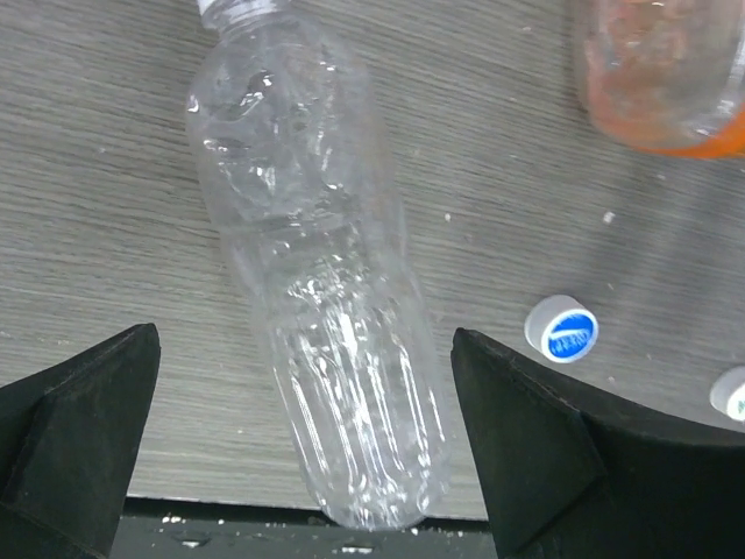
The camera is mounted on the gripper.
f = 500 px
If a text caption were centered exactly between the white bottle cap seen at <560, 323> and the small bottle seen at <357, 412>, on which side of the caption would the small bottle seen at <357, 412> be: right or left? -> left
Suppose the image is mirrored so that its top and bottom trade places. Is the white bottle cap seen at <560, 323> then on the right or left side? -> right
